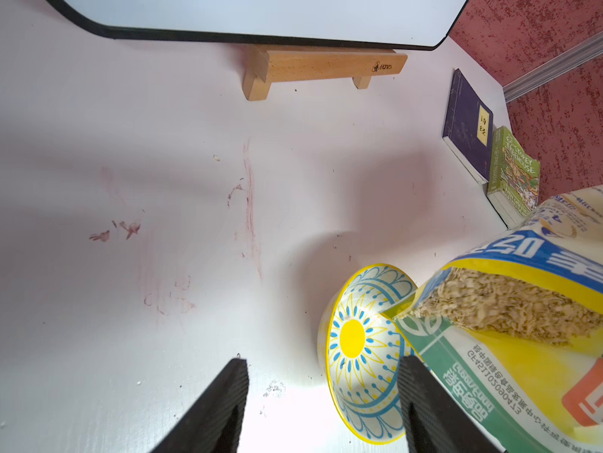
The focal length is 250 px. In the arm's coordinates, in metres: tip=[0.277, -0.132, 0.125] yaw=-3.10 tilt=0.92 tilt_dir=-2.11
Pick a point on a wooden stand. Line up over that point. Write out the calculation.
Wooden stand: at (277, 63)
Where the gripper would land: (231, 333)
Offset right in the image ≈ -0.002 m
Offset up in the image ≈ 0.177 m
Image right, in the arm's axes = (cos(yaw), sin(yaw)) = (cos(-3.10), sin(-3.10)) = (-0.999, -0.042)
Image up, in the arm's axes = (-sin(yaw), cos(yaw)) = (0.042, -0.999)
Move = offset right × image right + offset up × image up = -0.002 × (-0.999, -0.042) + 0.177 × (0.042, -0.999) = (0.009, -0.177) m
New position = tip + move = (0.277, -0.132) + (0.009, -0.177) = (0.286, -0.309) m
Length of the move = √(0.009² + (-0.177)²) = 0.177 m
Already lined up (within 0.02 m)? 0.177 ≥ 0.02, so no
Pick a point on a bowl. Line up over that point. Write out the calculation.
Bowl: at (362, 345)
Where the gripper would land: (231, 333)
Offset right in the image ≈ 0.120 m
Offset up in the image ≈ -0.017 m
Image right, in the arm's axes = (cos(yaw), sin(yaw)) = (cos(-3.10), sin(-3.10)) = (-0.999, -0.042)
Image up, in the arm's axes = (-sin(yaw), cos(yaw)) = (0.042, -0.999)
Move = offset right × image right + offset up × image up = 0.120 × (-0.999, -0.042) + (-0.017) × (0.042, -0.999) = (-0.121, 0.012) m
New position = tip + move = (0.277, -0.132) + (-0.121, 0.012) = (0.156, -0.120) m
Length of the move = √((-0.121)² + 0.012²) = 0.122 m
Already lined up (within 0.02 m)? 0.122 ≥ 0.02, so no
